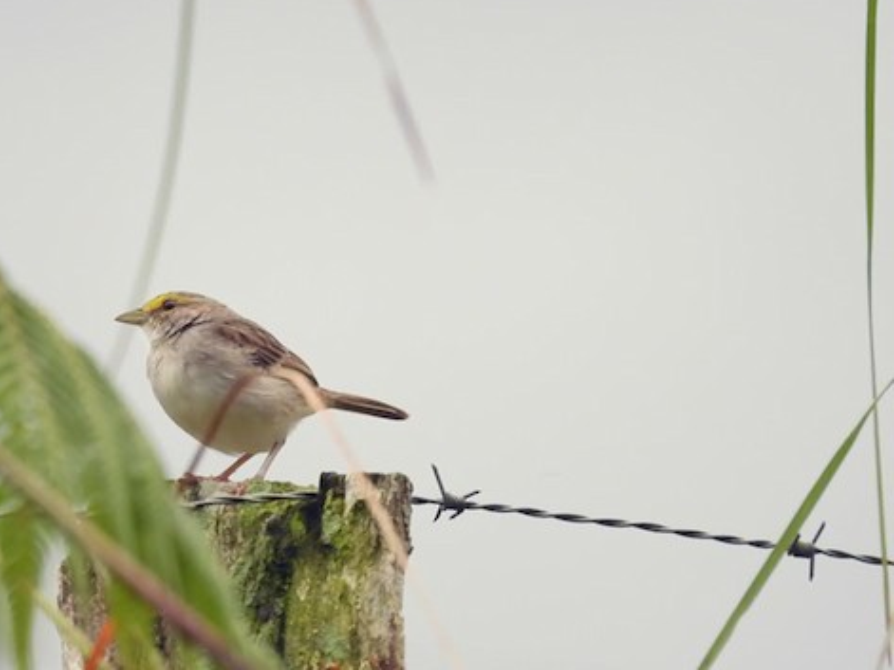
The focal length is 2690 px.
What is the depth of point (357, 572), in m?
0.753
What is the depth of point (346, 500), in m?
0.766
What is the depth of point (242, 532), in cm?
78.0
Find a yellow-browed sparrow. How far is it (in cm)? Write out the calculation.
Location: (230, 376)
Endpoints: (120, 316), (401, 418)
Span in pixels = √((401 - 120)² + (418 - 316)²) = 299 px
Actual span ≈ 13.0 cm
Depth = focal length · actual span / span in pixels = 2690 · 13.0 / 299 = 117.0 cm
